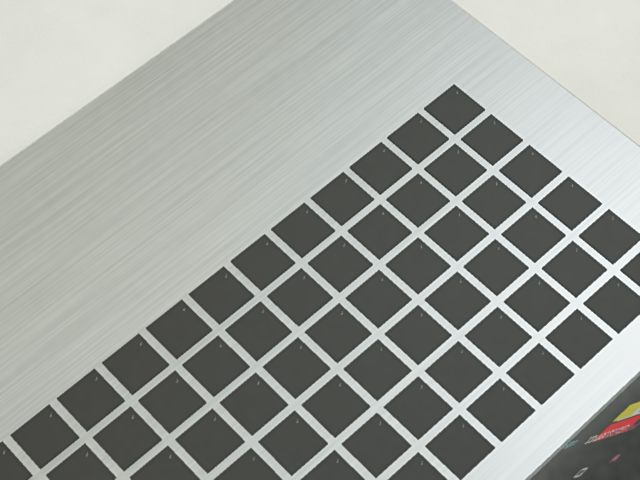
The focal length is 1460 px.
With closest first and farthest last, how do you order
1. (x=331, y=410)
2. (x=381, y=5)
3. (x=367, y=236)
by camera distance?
(x=331, y=410), (x=367, y=236), (x=381, y=5)

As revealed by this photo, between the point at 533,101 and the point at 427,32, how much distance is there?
50 millimetres

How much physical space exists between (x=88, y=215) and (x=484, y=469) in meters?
0.166

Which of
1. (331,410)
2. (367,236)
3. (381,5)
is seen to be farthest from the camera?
(381,5)

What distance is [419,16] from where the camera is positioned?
1.845 feet

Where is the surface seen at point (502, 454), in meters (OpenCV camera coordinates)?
(0.059, 0.069, 0.468)

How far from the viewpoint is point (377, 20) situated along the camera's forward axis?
0.562 m

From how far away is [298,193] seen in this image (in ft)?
1.709

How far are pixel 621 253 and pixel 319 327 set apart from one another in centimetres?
10.8

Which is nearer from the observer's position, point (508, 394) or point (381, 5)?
point (508, 394)

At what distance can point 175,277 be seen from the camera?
1.653 ft

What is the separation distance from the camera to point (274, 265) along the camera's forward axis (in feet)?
1.655

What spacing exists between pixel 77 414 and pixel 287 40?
0.556 ft

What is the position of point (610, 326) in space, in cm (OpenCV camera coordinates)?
(9.8, 2.9, 49.1)

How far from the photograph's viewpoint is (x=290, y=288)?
50.0 centimetres

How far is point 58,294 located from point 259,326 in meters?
0.071

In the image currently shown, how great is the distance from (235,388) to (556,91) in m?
0.167

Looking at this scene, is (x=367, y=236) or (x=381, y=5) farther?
(x=381, y=5)

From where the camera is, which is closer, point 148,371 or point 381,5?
point 148,371

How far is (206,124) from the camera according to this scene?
1.763 ft

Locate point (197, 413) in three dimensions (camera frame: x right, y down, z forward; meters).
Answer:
(-0.040, 0.057, 0.477)

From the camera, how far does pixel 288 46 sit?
21.87 inches

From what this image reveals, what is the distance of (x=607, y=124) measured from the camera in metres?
0.534
